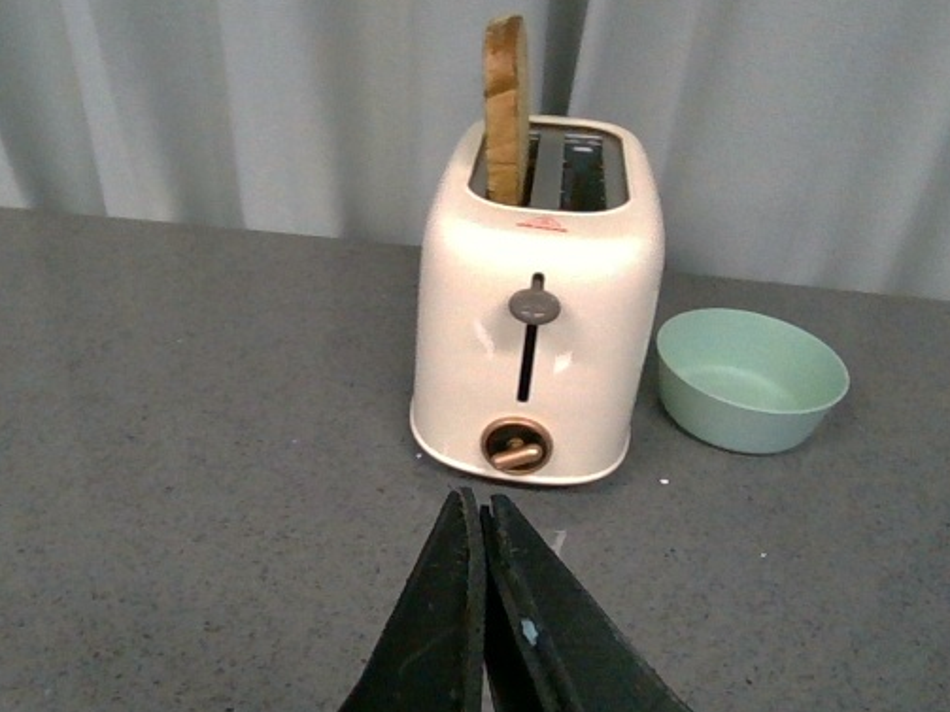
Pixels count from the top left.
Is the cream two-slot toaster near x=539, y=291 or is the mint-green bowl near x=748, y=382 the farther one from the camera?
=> The mint-green bowl is further.
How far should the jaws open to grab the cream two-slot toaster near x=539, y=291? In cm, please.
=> It's about 12.0 centimetres across.
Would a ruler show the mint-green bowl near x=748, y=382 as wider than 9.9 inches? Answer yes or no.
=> no
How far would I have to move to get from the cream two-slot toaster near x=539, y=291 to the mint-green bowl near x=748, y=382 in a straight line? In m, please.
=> Just about 0.267 metres.
